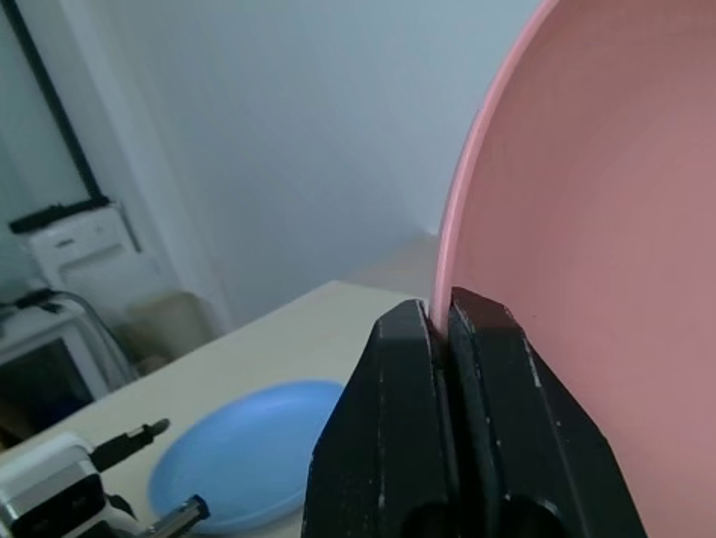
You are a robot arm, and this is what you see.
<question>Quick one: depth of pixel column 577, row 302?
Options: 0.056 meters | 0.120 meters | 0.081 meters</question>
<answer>0.120 meters</answer>
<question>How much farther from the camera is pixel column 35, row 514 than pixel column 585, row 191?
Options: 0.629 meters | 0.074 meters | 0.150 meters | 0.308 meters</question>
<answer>0.150 meters</answer>
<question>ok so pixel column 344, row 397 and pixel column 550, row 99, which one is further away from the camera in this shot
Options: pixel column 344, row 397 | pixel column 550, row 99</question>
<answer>pixel column 550, row 99</answer>
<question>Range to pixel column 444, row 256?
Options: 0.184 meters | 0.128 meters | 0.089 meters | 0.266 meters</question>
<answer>0.089 meters</answer>
